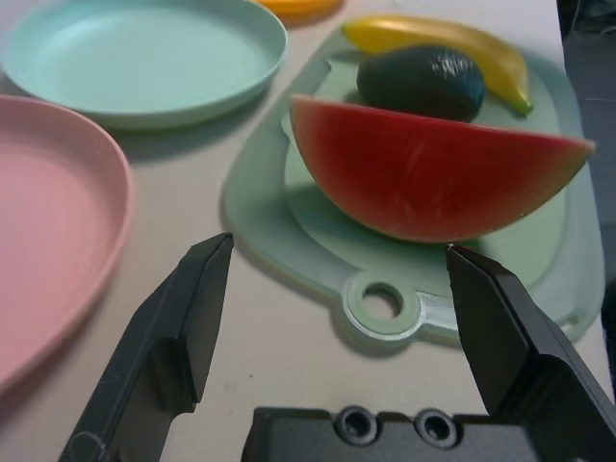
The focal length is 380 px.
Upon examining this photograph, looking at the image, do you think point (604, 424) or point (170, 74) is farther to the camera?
point (170, 74)

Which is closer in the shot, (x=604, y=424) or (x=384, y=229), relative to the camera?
(x=604, y=424)

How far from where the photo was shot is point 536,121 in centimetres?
29.3

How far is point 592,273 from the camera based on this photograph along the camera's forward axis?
0.205m

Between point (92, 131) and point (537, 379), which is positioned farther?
point (92, 131)

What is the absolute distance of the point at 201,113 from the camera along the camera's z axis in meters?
0.242

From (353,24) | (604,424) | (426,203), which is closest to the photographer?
(604,424)

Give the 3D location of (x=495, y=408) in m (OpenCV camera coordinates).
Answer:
(0.045, 0.042, 0.091)

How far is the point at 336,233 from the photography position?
0.209 metres

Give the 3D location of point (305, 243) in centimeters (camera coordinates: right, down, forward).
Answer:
(-0.1, 0.5, 20.6)

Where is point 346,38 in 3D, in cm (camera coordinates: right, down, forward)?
(3.7, -18.6, 35.9)

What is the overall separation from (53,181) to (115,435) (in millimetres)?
208

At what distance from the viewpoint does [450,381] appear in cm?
16.5

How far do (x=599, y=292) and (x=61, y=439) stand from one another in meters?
0.261

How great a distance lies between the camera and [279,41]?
306 millimetres

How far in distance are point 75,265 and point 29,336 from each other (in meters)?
0.038

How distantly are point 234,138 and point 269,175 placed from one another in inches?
1.79

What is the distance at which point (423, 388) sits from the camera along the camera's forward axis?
0.537 ft

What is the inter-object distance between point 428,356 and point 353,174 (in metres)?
0.091

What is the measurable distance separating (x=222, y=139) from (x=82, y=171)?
89 mm

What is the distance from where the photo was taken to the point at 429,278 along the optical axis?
0.192m

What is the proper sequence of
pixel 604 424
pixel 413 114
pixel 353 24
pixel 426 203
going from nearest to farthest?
pixel 604 424, pixel 426 203, pixel 413 114, pixel 353 24

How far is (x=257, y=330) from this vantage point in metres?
0.177
